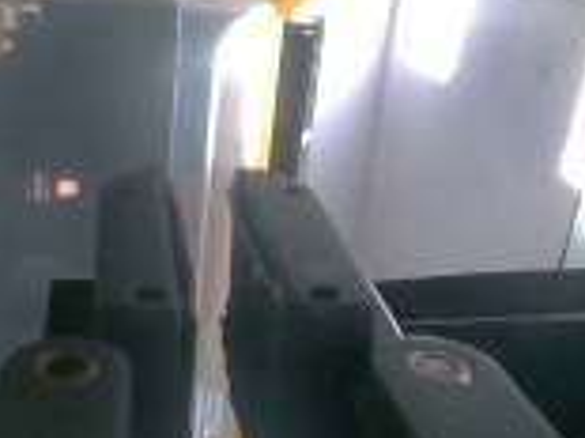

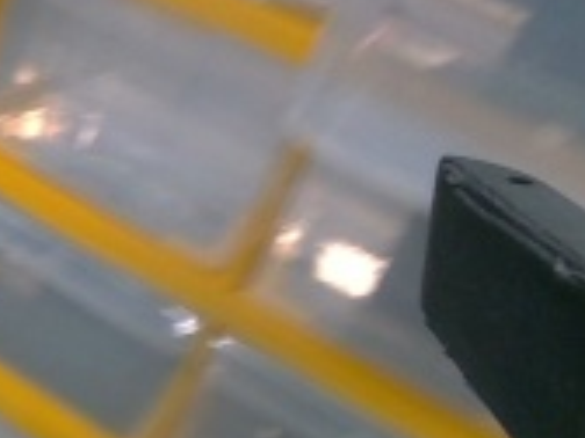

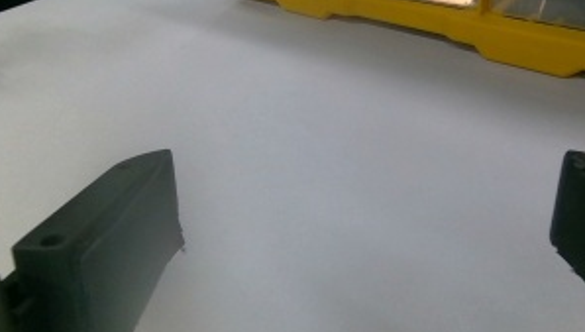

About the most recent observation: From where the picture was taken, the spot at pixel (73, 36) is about 0.4 meters away.
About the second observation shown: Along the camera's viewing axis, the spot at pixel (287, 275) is 0.3 meters out.
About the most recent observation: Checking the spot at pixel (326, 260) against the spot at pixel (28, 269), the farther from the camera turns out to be the spot at pixel (326, 260).
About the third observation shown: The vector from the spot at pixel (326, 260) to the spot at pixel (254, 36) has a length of 0.2 meters.
